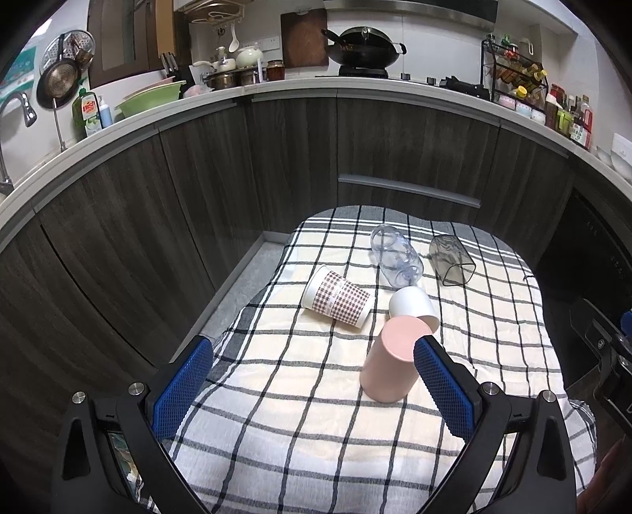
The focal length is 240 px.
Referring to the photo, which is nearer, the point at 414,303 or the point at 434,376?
the point at 434,376

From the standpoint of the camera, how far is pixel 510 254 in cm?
45.6

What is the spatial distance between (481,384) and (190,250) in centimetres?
84.1

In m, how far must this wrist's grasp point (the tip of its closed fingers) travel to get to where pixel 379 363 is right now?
0.14

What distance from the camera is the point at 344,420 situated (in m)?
0.25

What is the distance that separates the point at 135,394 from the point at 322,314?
0.31 m

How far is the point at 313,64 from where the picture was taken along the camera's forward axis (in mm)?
1009

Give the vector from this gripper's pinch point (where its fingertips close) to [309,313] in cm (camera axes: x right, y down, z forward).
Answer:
(-0.6, 3.6, 24.8)

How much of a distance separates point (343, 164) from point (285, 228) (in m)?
0.46

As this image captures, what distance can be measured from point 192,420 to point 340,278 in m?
0.28

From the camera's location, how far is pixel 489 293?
0.38 metres

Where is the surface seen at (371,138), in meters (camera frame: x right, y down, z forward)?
(0.207, -0.464, 0.763)

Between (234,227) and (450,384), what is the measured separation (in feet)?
3.31

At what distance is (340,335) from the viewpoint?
0.35m

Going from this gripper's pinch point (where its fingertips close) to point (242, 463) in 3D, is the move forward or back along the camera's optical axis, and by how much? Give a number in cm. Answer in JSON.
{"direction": "forward", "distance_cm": 5.8}

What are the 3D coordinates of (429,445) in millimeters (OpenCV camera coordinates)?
(142, 218, 214)

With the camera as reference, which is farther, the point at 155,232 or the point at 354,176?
the point at 354,176

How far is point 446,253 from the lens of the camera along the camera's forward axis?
394 millimetres

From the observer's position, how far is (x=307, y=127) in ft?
2.65

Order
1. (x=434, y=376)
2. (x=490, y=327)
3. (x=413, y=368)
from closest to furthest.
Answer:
(x=434, y=376) < (x=413, y=368) < (x=490, y=327)

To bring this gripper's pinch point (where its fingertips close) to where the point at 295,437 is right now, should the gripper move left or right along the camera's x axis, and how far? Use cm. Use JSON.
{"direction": "left", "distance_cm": 2.1}

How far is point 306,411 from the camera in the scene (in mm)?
265

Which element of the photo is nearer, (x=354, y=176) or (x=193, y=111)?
(x=193, y=111)

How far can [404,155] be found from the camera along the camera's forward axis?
76.4 cm

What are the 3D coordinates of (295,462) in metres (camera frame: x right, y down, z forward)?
(-0.020, 0.220, 0.212)

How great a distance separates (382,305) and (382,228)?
0.466 feet

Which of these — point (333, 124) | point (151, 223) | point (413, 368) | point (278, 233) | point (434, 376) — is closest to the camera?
point (434, 376)
